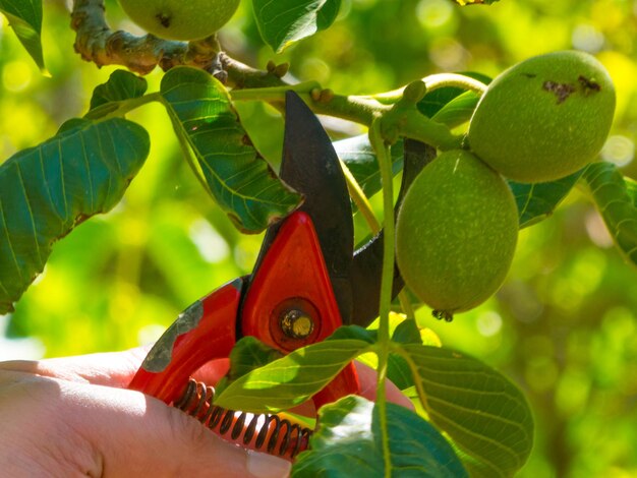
**Question:** What is the distance between the red handle @ <190, 344> and the sunlit leaf @ <224, 152>, measured point to point?
**Answer:** Straight-line distance, the red handle @ <190, 344> to the sunlit leaf @ <224, 152>: 2.3 inches.

**Question:** What would a ruler say the metal blade @ <320, 195> is, lengthwise?
**Answer:** The longest measurement of the metal blade @ <320, 195> is around 2.8 inches.

**Question:** 0.6 inches of clearance, enough for the green walnut @ <455, 233>?
**Answer:** No

**Question:** Hey, how wide's the metal blade @ <320, 195>?
**Answer:** A grasp on the metal blade @ <320, 195> requires a jaw opening of about 1.0 inches.

